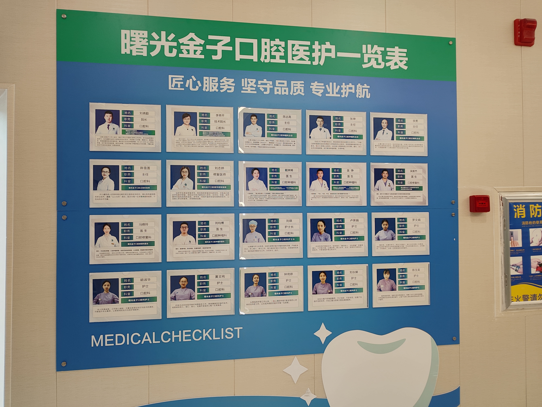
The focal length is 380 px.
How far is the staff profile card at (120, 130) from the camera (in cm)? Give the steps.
Edge pixels: (89, 126), (160, 128)
Real size: about 32.5 cm
Size in pixels = sqrt((160 - 89)^2 + (128 - 126)^2) = 71 px
Distance from the camera = focal length * real size / size in pixels = 380 * 32.5 / 71 = 173.9 cm
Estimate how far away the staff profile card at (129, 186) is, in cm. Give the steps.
Edge pixels: (89, 183), (160, 183)
Real size: about 32.4 cm
Size in pixels = 160 - 89 = 71 px
Distance from the camera = focal length * real size / size in pixels = 380 * 32.4 / 71 = 173.4 cm
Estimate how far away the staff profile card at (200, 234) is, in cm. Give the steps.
Edge pixels: (167, 237), (234, 237)
Real size: about 31.5 cm
Size in pixels = 234 - 167 = 67 px
Distance from the camera = focal length * real size / size in pixels = 380 * 31.5 / 67 = 178.7 cm
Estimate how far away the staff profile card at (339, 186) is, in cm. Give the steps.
Edge pixels: (305, 184), (366, 183)
Real size: about 29.5 cm
Size in pixels = sqrt((366 - 305)^2 + (184 - 183)^2) = 61 px
Distance from the camera = focal length * real size / size in pixels = 380 * 29.5 / 61 = 183.8 cm
